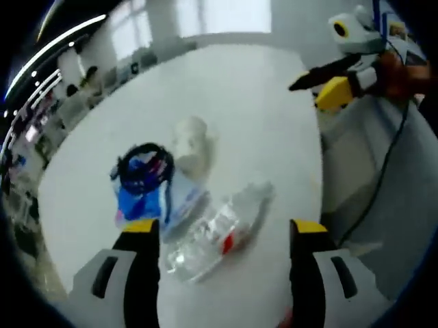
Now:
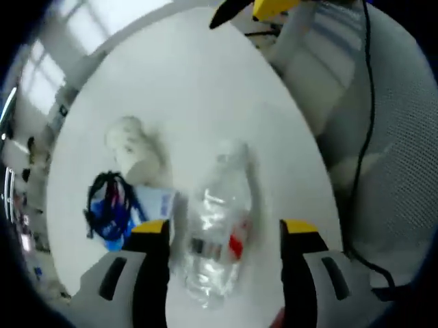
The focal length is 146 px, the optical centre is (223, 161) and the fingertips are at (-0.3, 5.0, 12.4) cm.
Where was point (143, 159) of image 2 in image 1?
[197, 156]
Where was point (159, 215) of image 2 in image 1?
[184, 199]
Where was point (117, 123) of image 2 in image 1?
[189, 119]
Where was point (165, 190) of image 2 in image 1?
[197, 185]
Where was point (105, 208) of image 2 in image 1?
[140, 169]
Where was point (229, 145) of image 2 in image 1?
[260, 180]
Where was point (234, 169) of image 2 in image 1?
[254, 198]
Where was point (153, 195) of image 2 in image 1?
[185, 183]
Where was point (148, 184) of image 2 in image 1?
[186, 173]
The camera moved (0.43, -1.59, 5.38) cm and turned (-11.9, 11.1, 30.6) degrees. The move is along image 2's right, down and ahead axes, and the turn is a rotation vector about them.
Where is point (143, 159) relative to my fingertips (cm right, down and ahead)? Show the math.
In image 1: (197, 156)
Lens distortion: too large to triangulate
Estimated depth ≈ 15.3 cm
Right of the camera ≈ -9.4 cm
Down from the camera ≈ -0.2 cm
Offset = (right, down, depth) − fingertips = (-9.4, -0.2, 15.3) − (-0.3, 5.0, 12.4) = (-9.1, -5.2, 2.9) cm
Is that point where the fingertips would close? no
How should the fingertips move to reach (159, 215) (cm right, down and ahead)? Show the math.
In image 1: (184, 199)
Lens distortion: too large to triangulate
Estimated depth ≈ 15.5 cm
Right of the camera ≈ -7.7 cm
Down from the camera ≈ 6.6 cm
Offset = (right, down, depth) − fingertips = (-7.7, 6.6, 15.5) − (-0.3, 5.0, 12.4) = (-7.4, 1.6, 3.1) cm
Is that point where the fingertips would close? no
